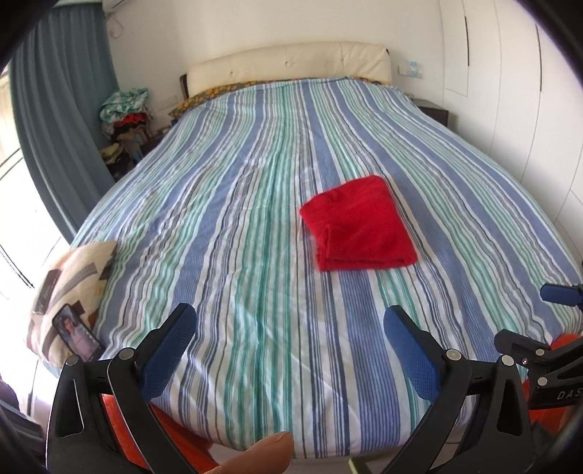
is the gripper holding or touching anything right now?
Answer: it doesn't seem to be holding anything.
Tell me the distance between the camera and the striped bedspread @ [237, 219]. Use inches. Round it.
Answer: 22
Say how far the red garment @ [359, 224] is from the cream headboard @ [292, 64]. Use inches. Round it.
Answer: 61
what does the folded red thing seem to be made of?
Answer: soft fabric
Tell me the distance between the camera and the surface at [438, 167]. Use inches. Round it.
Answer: 24
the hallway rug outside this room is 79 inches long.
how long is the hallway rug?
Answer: the hallway rug is 79 inches long.
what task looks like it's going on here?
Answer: folding a piece of clothing
